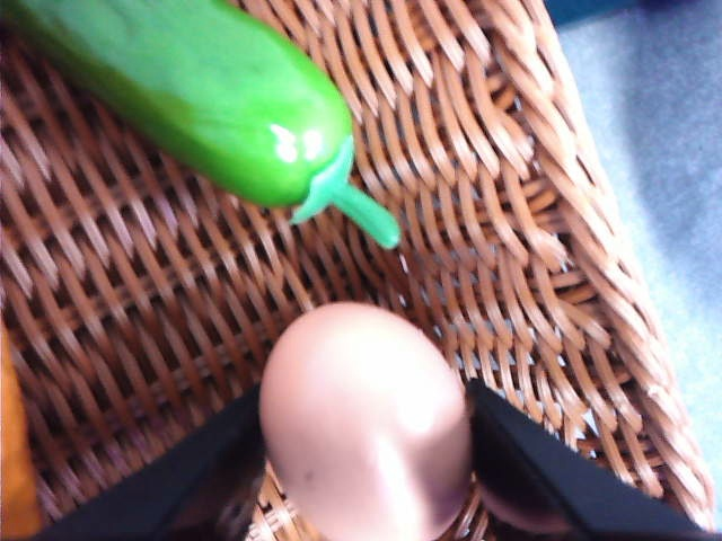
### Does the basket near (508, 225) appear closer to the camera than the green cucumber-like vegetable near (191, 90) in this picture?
No.

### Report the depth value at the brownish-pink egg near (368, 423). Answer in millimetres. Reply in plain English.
The brownish-pink egg near (368, 423) appears at a camera distance of 89 millimetres.

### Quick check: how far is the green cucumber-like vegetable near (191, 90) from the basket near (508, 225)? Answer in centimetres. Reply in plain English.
Measured in 3D, the distance from the green cucumber-like vegetable near (191, 90) to the basket near (508, 225) is 6.9 centimetres.

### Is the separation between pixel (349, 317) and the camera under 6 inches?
Yes.

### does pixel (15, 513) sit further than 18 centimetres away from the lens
No.

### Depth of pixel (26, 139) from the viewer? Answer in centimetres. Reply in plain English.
The estimated depth of pixel (26, 139) from the camera is 10.7 centimetres.

